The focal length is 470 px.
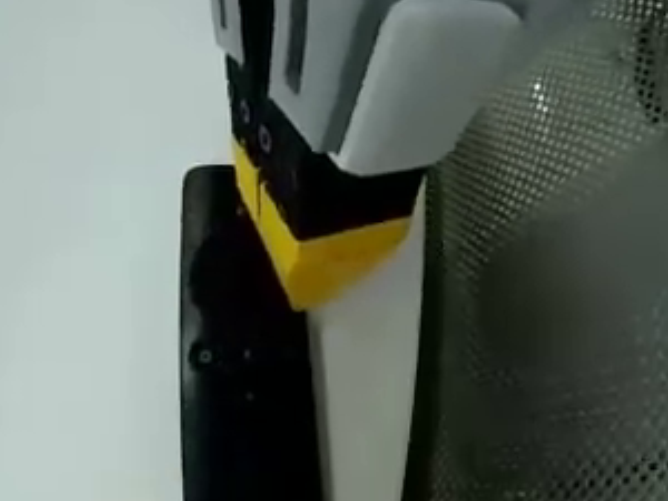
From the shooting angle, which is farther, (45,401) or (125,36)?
(125,36)

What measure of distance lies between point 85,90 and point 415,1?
0.196 metres

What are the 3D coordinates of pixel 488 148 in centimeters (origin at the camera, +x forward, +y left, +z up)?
(17.9, -6.2, 4.1)

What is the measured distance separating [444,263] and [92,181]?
5.40 inches

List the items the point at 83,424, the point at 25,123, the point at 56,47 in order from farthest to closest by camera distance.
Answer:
the point at 56,47 → the point at 25,123 → the point at 83,424

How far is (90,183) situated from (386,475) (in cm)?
14.9

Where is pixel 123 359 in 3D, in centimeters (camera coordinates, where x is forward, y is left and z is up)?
(13.4, 6.6, -3.4)

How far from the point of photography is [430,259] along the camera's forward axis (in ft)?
0.555

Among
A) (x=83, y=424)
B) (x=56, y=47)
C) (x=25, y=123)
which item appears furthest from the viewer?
(x=56, y=47)

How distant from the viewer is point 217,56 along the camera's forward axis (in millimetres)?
207

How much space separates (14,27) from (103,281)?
203 mm

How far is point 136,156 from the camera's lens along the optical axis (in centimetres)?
17.3

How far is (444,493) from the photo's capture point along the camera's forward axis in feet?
0.422

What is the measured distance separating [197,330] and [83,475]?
0.196 ft

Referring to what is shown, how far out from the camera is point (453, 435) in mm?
138

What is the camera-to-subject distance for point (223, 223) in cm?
13.4

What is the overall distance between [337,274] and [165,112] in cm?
12.4

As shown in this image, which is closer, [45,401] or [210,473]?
[210,473]

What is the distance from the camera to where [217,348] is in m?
0.118

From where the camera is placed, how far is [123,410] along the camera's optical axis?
127mm

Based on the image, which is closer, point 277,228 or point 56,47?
point 277,228

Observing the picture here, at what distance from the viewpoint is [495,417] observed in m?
0.137

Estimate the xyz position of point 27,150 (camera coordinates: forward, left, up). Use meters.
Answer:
(0.171, 0.131, 0.047)
